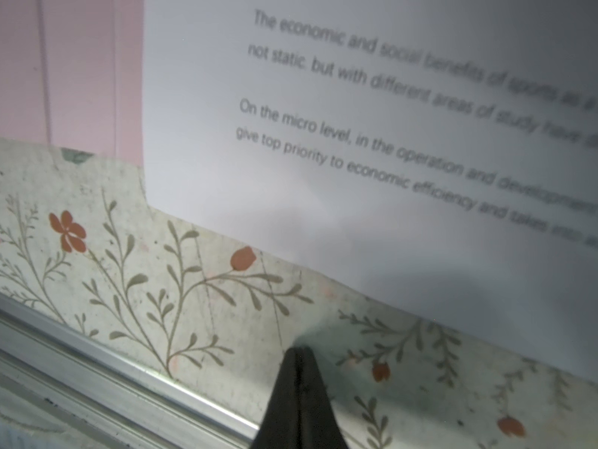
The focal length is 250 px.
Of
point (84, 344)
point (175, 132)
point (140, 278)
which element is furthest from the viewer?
point (84, 344)

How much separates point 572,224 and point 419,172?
0.132 ft

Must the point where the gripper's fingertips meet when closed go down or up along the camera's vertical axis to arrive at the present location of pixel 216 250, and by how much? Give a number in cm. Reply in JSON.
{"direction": "up", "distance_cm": 4.0}

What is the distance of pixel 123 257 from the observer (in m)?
0.105

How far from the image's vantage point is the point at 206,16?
70 millimetres

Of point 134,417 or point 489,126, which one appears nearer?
point 489,126

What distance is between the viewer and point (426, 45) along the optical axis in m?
0.060

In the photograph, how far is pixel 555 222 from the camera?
65mm

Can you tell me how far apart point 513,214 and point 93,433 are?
0.224 metres

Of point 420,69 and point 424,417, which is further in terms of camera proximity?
point 424,417

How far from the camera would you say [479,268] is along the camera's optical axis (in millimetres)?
72

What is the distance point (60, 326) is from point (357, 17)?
0.179m

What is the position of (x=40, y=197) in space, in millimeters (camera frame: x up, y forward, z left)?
(11, 107, 109)

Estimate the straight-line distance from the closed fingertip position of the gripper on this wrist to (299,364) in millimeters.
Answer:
9

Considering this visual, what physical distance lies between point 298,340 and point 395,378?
0.036 metres

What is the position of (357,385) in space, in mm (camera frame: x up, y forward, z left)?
(-56, 95, -22)

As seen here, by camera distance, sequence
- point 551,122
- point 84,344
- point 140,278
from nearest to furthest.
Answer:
point 551,122
point 140,278
point 84,344

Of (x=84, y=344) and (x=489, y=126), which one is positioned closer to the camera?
(x=489, y=126)

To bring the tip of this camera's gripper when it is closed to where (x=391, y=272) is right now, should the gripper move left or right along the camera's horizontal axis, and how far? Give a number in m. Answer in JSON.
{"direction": "right", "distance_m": 0.029}

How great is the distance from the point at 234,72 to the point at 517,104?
74mm

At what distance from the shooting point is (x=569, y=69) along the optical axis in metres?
0.056

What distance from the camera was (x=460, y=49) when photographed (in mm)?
59

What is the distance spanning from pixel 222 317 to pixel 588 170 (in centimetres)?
11.8

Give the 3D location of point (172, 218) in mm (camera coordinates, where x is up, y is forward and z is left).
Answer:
(2, 93, 47)

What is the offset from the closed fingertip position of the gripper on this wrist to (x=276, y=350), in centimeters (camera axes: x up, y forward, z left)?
(0.3, 0.4, 0.9)

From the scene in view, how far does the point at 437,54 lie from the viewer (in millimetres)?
60

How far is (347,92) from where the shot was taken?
0.067m
